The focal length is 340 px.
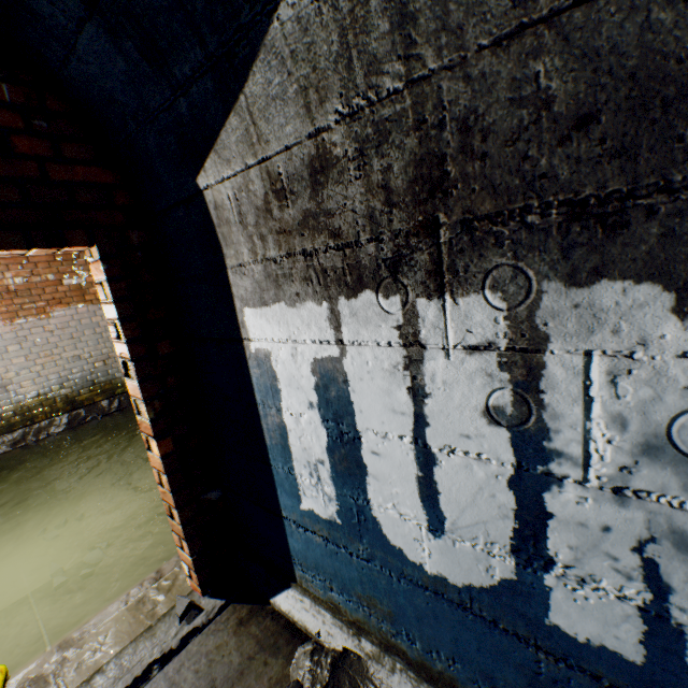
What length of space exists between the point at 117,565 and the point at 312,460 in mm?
2591

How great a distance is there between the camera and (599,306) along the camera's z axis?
745 mm

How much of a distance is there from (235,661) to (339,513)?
1039 millimetres

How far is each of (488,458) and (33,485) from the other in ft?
19.0

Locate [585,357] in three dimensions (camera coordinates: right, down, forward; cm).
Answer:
(55, 3, 79)

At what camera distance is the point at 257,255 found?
1.40 m

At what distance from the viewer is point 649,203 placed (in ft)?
2.14

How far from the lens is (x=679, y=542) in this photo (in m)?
0.77

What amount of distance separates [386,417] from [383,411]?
1.0 inches

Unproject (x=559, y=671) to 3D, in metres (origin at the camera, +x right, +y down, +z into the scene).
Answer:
(0.66, 1.00, 1.05)

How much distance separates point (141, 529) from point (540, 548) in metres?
3.67

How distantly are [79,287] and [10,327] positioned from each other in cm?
103

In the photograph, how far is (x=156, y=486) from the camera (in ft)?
14.1

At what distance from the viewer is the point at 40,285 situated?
5.14 m

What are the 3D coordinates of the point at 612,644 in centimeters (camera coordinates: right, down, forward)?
(72, 81, 93)

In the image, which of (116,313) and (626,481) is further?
(116,313)

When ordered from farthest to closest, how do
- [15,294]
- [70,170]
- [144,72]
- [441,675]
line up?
[15,294] > [70,170] > [441,675] > [144,72]

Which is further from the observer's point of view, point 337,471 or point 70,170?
point 70,170

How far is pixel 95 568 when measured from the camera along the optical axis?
2936 millimetres

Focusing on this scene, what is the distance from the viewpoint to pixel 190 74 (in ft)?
3.94

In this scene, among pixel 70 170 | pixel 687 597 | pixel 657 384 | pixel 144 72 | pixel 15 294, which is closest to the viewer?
pixel 657 384

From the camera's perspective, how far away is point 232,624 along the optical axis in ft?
6.39

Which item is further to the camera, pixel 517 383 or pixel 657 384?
pixel 517 383
